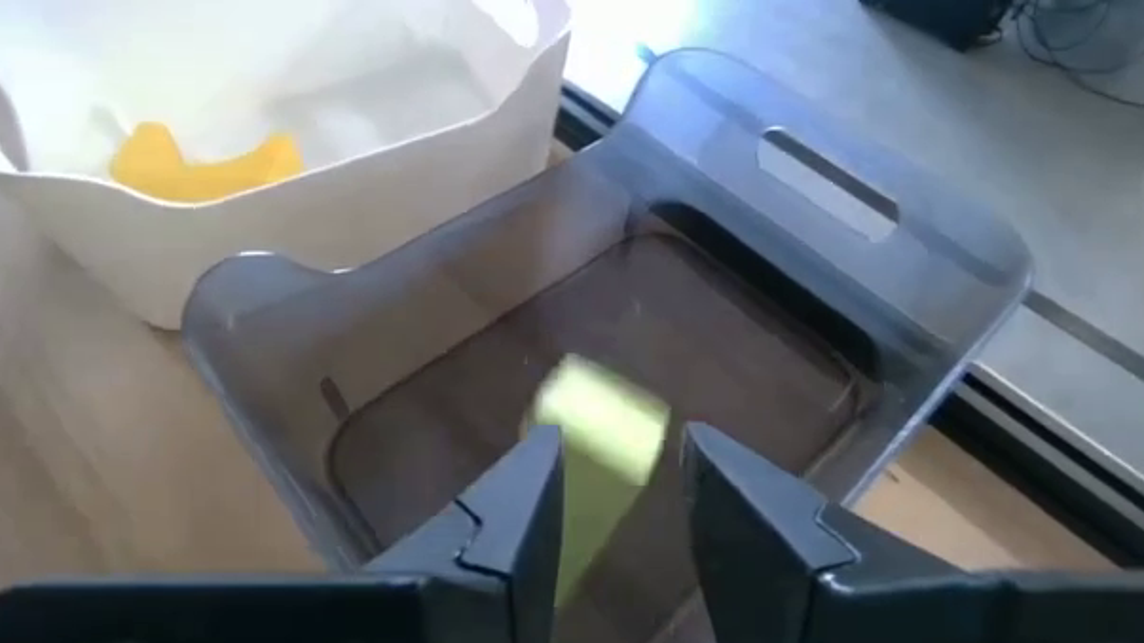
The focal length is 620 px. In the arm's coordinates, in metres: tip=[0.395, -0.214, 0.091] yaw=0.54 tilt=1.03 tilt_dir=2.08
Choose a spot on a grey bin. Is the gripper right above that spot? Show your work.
Grey bin: pixel (501, 342)
Where the gripper would land: (586, 605)
Offset right in the picture ≈ -0.032 m
Offset up in the picture ≈ 0.095 m
Picture right, in the arm's axes = (cos(yaw), sin(yaw)) = (cos(0.54), sin(0.54)) = (0.858, 0.514)
Picture up, in the arm's axes = (-sin(yaw), cos(yaw)) = (-0.514, 0.858)
Move = offset right × picture right + offset up × picture up = -0.032 × (0.858, 0.514) + 0.095 × (-0.514, 0.858) = (-0.076, 0.065) m
New position = tip + move = (0.395, -0.214) + (-0.076, 0.065) = (0.319, -0.149) m
Length of the move = √((-0.076)² + 0.065²) = 0.100 m
Lined up (within 0.02 m)? 0.100 ≥ 0.02, so no
